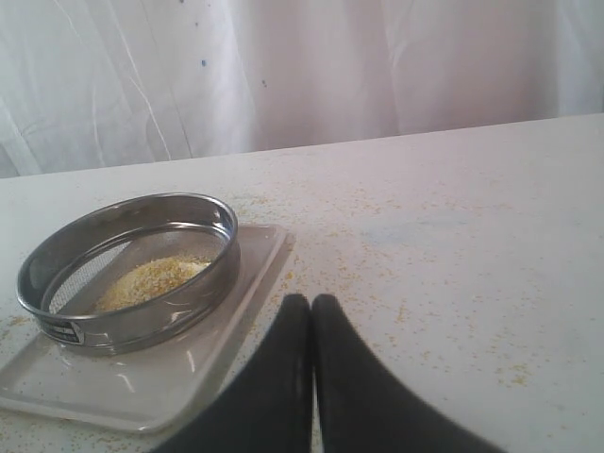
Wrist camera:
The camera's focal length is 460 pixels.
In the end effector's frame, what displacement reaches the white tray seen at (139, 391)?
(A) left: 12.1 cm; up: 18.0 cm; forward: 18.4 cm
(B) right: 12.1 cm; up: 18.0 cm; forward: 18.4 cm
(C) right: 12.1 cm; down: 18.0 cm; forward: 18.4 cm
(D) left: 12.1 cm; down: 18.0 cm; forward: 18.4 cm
D

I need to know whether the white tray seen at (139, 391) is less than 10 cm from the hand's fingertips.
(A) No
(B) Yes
A

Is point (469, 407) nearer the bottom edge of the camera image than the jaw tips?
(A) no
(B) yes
B

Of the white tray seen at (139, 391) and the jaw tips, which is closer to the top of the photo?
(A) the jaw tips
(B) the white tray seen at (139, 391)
A

